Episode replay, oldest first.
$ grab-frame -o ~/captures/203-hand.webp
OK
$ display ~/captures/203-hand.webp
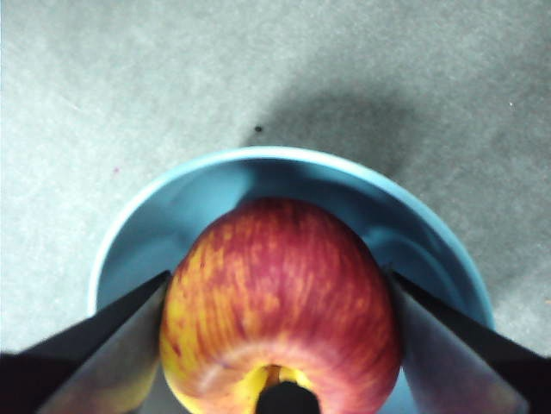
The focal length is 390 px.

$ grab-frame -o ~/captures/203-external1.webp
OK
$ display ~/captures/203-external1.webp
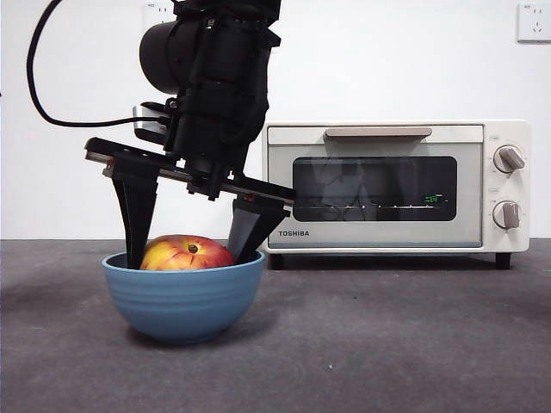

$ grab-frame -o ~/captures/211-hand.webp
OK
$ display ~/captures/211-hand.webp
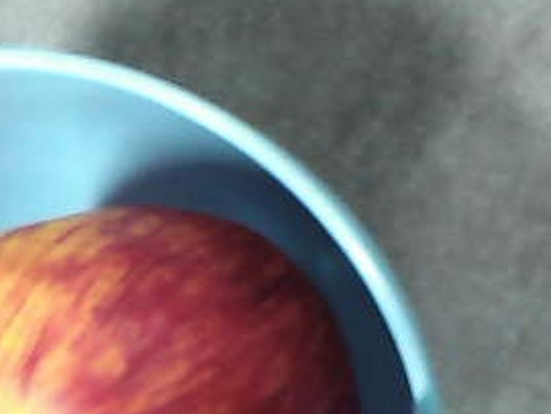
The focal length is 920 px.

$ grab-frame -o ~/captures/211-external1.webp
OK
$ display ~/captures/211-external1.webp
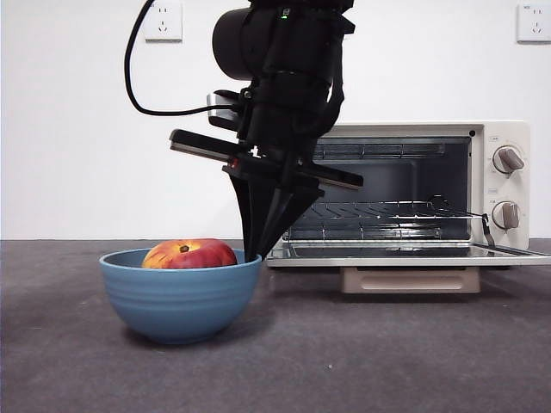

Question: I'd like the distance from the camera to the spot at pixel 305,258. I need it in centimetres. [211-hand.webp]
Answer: ~15.8 centimetres

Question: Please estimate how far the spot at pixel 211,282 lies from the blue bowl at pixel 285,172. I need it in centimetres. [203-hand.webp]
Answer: ~5.6 centimetres

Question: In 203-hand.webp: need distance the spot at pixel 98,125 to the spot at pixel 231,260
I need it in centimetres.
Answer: ~10.8 centimetres

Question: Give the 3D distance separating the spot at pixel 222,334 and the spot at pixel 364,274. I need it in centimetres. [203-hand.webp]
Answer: ~4.0 centimetres

